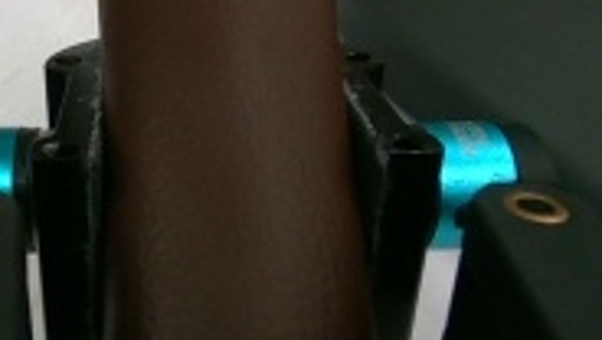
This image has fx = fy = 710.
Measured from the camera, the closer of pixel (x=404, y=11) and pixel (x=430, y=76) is pixel (x=430, y=76).
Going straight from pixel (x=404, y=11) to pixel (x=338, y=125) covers 170mm.
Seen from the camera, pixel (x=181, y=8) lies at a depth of 93mm.
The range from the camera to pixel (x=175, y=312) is 81mm.
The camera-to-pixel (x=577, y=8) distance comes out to 264mm.
